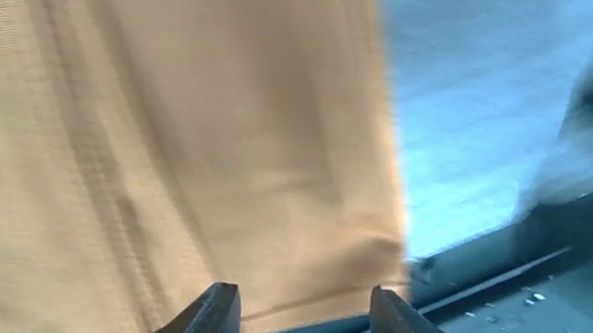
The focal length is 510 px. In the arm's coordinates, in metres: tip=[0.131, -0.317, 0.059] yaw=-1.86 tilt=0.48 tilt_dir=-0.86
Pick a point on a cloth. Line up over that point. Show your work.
Cloth: at (144, 117)
Spot straight below the gripper: (271, 232)
Offset right in the picture ≈ -0.037 m
Offset up in the picture ≈ 0.045 m
Picture right, in the arm's axes = (cos(yaw), sin(yaw)) = (cos(-1.86), sin(-1.86)) = (-0.285, -0.958)
Picture up, in the arm's axes = (-sin(yaw), cos(yaw)) = (0.958, -0.285)
Move = offset right · picture right + offset up · picture up = -0.037 · (-0.285, -0.958) + 0.045 · (0.958, -0.285) = (0.054, 0.023) m
Target = tip + move = (0.131, -0.317) + (0.054, 0.023) = (0.185, -0.294) m
Distance to move = √(0.054² + 0.023²) = 0.059 m
Lined up before moving (within 0.02 m)? 0.059 ≥ 0.02, so no
